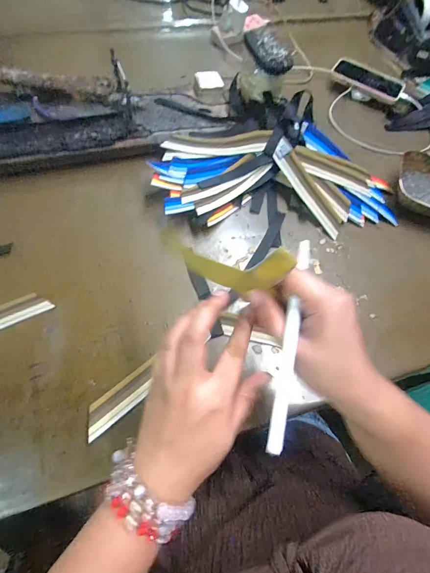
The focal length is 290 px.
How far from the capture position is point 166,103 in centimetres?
52.5

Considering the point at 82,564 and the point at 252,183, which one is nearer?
the point at 82,564

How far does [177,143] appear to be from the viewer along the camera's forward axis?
1.584 feet

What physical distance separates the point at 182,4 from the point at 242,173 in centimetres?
63.5

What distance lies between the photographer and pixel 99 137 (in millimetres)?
463

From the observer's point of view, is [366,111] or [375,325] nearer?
[375,325]

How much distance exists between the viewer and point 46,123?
44.4cm

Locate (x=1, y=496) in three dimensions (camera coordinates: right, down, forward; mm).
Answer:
(-208, 204, 282)

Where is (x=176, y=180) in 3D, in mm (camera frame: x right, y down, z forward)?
(-60, -165, 450)

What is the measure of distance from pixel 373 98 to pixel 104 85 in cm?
54.5

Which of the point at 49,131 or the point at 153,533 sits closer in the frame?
the point at 153,533

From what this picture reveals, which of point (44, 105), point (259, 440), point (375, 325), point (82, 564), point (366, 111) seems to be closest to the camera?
point (82, 564)

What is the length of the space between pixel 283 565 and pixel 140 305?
0.287m

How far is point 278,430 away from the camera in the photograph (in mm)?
185

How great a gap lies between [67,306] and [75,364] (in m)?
0.076

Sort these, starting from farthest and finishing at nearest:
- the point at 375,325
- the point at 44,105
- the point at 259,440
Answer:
the point at 44,105
the point at 375,325
the point at 259,440

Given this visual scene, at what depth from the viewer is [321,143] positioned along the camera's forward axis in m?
0.484

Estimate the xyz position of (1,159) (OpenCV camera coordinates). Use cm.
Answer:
(-31.5, -18.7, 42.7)

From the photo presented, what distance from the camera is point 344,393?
0.662ft

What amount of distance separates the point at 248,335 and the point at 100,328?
217 mm

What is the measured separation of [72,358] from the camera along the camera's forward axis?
0.348m

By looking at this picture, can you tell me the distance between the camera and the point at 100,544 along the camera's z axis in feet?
0.686

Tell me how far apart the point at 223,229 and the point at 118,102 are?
0.255m
